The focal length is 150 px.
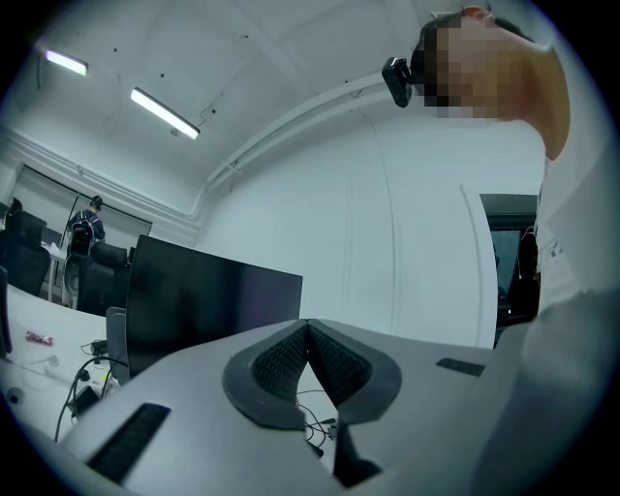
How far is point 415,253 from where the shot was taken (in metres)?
0.77

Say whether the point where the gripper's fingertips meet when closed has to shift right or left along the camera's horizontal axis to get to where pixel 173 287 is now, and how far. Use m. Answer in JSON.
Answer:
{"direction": "left", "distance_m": 0.313}

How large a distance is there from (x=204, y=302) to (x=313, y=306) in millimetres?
853

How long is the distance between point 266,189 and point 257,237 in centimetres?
70.2

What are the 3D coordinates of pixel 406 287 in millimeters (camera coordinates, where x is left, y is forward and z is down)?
(-574, 747, 227)

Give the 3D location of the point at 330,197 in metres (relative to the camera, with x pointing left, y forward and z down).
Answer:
(-0.199, 1.237, -0.453)

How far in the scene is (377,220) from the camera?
95.4cm

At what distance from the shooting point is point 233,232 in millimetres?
2011

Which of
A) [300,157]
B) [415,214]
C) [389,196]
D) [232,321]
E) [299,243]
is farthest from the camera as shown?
[300,157]

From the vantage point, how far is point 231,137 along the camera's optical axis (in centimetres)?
199.3

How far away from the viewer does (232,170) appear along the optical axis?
6.946ft

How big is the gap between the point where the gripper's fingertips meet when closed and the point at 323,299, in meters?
0.98

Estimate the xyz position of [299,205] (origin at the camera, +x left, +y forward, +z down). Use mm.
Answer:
(83, 1417, -425)

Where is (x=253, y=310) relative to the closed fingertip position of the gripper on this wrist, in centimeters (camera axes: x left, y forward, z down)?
(18.7, 33.1, 14.9)

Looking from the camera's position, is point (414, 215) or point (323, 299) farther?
point (323, 299)

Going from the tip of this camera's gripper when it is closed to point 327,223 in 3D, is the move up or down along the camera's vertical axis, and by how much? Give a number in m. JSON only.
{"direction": "up", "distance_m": 0.261}

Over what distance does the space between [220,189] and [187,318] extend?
3.48 meters

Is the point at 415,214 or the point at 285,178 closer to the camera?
the point at 415,214

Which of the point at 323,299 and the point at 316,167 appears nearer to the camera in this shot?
the point at 323,299

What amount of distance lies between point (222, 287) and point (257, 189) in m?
1.97

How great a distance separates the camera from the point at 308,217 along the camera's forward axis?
1314 mm

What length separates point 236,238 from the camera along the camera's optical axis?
1911 millimetres

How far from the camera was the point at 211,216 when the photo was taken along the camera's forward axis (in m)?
2.77

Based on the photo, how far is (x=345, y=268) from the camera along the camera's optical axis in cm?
99.6

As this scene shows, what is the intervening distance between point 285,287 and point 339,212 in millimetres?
798

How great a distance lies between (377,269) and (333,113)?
1525mm

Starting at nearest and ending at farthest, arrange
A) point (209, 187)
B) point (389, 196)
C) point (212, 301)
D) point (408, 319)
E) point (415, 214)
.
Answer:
point (212, 301)
point (408, 319)
point (415, 214)
point (389, 196)
point (209, 187)
